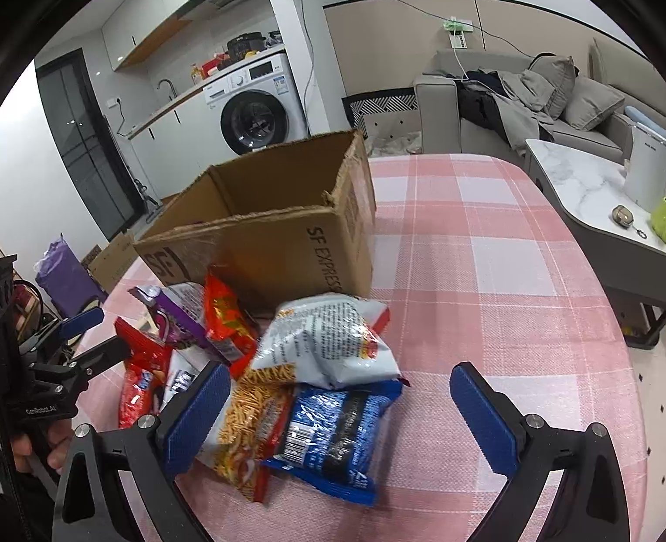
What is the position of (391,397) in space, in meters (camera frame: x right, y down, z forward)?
(0.039, 0.084, 0.163)

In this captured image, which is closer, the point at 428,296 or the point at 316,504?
the point at 316,504

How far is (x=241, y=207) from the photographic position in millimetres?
368

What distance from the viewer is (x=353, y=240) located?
186 mm

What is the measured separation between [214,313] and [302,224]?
0.091 m

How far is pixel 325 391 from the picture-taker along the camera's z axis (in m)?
0.163

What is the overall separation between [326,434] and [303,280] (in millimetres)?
114

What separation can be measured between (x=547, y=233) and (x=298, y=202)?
328mm

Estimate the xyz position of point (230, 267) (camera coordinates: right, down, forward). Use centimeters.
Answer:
(-8.4, -0.4, 21.1)

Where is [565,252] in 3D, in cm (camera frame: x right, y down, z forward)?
(26.6, -2.7, 22.2)

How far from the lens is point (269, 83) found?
1.420 metres

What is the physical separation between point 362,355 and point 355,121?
2186 mm

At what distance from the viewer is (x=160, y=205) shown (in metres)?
2.552

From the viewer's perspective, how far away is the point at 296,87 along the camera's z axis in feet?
4.795

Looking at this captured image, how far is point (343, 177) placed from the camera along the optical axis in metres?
0.180

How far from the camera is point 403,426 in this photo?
157 millimetres

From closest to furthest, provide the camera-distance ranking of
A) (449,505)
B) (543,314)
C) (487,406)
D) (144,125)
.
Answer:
1. (487,406)
2. (449,505)
3. (543,314)
4. (144,125)

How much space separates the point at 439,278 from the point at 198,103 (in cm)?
228.1

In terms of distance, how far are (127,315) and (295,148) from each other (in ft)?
1.213

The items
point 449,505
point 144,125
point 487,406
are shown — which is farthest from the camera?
point 144,125

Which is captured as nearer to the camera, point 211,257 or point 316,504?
point 316,504

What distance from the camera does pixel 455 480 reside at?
118 mm

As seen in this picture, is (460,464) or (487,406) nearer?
(487,406)
